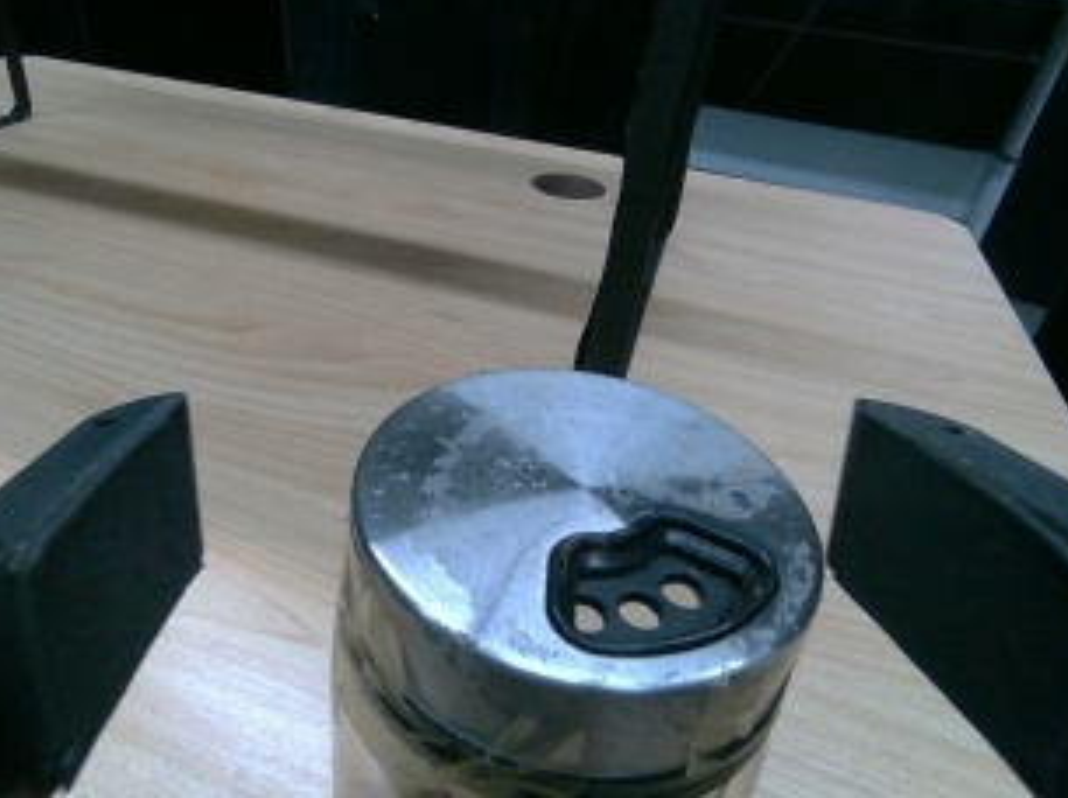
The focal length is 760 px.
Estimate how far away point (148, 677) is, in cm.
18.3
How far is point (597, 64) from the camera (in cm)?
199.8
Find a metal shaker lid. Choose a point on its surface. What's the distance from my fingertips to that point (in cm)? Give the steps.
Where the fingertips would meet: at (507, 422), depth ≈ 11.2 cm
Metal shaker lid: at (579, 600), depth ≈ 8.0 cm
Ahead = object depth - fingertip depth = 8.0 - 11.2 = -3.2 cm
Right of the fingertips ≈ 0.5 cm
Down from the fingertips ≈ 1.7 cm
Straight-line distance = √(ahead² + right² + down²) = √((-3.2)² + 0.5² + 1.7²) = 3.7 cm
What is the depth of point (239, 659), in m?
0.189
